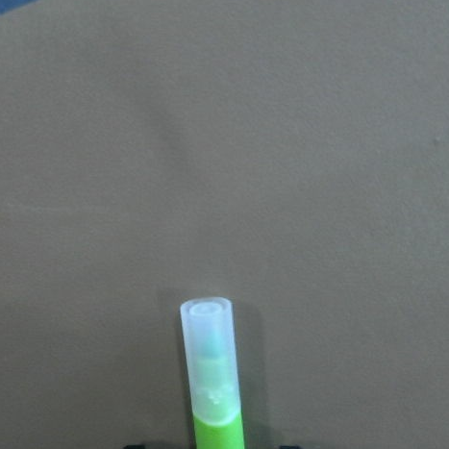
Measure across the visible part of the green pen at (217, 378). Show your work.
Physical size ≈ 1.5 cm
Opposite edges: (190, 381), (237, 376)
Size in the image = √((237 - 190)² + (381 - 376)²) = 47 px
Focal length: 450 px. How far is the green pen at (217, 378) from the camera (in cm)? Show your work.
Depth = focal length × physical size / size in the image = 450 × 1.5 / 47 = 14.4 cm
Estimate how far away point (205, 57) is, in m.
0.129
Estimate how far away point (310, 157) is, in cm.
13.5
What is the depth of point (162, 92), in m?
0.131
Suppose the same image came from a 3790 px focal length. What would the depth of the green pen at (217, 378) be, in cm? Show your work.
Depth = focal length × physical size / size in the image = 3790 × 1.5 / 47 = 121.0 cm
